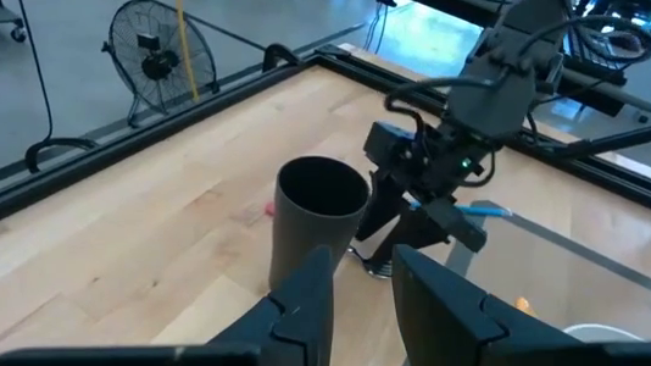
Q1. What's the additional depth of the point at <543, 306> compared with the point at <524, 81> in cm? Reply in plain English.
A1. The point at <543, 306> is more remote from the camera than the point at <524, 81> by 13.0 centimetres.

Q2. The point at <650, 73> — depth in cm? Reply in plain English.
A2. Measured from the camera, the point at <650, 73> is 105.3 centimetres away.

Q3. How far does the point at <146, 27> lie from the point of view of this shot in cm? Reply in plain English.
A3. The point at <146, 27> sits 176.4 centimetres from the camera.

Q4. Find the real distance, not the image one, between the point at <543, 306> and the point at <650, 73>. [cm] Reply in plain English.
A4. Measured point to point, the point at <543, 306> and the point at <650, 73> are 97.4 centimetres apart.

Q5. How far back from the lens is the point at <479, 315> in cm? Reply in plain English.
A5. The point at <479, 315> appears at a camera distance of 6.6 centimetres.

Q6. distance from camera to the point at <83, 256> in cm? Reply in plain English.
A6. From the lens, the point at <83, 256> is about 37.1 centimetres away.

